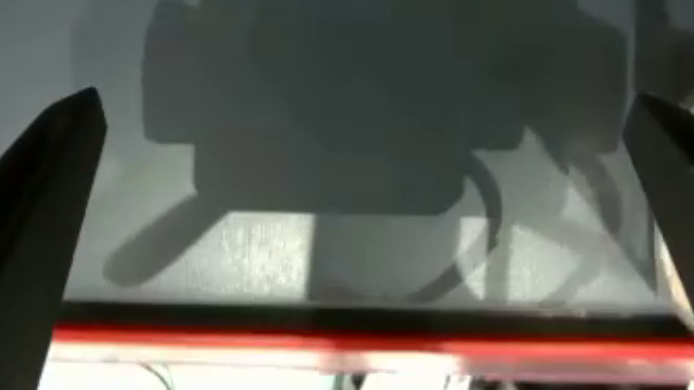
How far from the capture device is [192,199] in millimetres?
171

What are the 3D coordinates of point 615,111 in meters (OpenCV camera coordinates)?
(0.065, -0.020, 0.168)

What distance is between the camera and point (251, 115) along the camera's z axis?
16.7 centimetres

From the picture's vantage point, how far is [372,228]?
0.568 ft

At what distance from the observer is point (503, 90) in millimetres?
167

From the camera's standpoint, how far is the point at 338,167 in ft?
0.559

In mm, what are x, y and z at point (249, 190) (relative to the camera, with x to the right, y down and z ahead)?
(-25, -1, 171)

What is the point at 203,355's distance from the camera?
17.9cm

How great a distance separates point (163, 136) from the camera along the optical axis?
0.168m

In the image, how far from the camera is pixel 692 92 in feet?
0.548

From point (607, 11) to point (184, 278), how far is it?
0.122m

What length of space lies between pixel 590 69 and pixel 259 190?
0.086 m

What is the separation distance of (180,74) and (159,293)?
56mm

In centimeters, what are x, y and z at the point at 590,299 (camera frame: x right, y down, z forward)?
(6.1, 2.6, 17.8)

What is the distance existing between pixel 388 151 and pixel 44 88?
0.283 ft

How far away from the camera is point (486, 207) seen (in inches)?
6.79

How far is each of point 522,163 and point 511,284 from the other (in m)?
0.031
